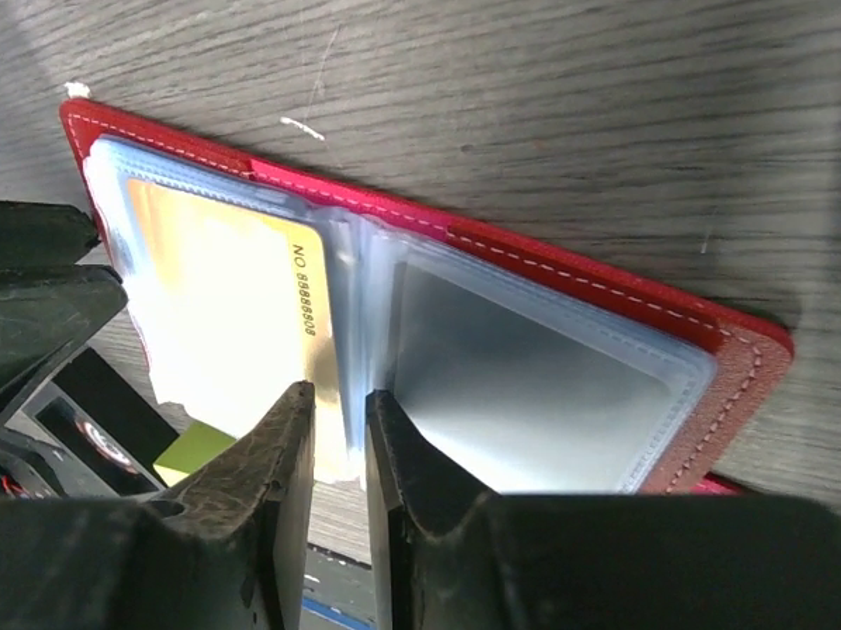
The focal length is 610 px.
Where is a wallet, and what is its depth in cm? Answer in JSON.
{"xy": [581, 378], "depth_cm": 11.3}
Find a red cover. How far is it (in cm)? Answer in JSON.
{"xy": [747, 342], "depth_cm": 9.5}
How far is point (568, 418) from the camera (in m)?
0.121
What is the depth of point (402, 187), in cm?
11.4
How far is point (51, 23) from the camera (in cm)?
13.4
